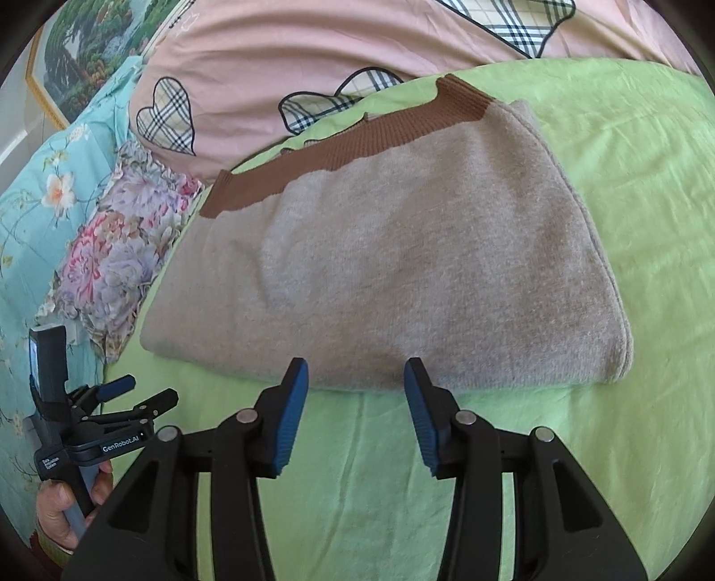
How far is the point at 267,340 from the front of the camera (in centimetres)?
19.2

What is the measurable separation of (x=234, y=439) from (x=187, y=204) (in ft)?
2.022

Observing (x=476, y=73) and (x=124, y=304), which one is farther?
(x=124, y=304)

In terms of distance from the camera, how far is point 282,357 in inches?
7.07

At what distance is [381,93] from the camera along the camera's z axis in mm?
299

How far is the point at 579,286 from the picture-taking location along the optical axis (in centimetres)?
9.9

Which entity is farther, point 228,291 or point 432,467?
point 228,291

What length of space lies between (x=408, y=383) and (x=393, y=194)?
0.140 m

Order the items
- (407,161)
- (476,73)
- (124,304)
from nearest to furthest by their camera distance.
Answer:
(407,161)
(476,73)
(124,304)

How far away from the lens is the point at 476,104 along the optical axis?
188mm

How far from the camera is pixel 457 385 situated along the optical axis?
0.391ft

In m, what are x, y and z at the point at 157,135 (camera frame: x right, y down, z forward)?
(-0.416, -0.336, 0.395)

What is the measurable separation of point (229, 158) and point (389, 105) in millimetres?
313

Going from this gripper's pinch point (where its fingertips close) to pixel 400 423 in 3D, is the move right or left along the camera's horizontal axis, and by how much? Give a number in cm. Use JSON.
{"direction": "right", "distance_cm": 2.3}

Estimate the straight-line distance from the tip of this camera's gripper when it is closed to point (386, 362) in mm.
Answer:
18

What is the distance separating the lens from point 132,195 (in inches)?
16.25

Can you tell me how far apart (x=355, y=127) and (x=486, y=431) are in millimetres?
332

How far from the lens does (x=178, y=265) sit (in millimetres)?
329

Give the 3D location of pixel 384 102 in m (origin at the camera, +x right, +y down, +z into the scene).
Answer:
(0.038, -0.249, 0.293)

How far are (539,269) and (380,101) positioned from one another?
0.307 metres

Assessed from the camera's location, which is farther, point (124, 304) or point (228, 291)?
point (124, 304)

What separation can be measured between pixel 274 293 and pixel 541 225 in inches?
7.39

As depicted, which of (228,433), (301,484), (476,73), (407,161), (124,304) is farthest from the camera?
(124,304)

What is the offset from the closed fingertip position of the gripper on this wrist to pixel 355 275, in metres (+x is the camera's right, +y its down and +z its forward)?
(-0.001, -0.048, 0.046)

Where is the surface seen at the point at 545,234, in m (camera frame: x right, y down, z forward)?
(0.104, -0.032, 0.121)

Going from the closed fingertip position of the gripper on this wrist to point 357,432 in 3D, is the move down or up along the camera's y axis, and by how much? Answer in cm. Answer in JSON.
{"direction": "down", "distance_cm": 4.1}

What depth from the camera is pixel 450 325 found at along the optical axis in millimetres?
128
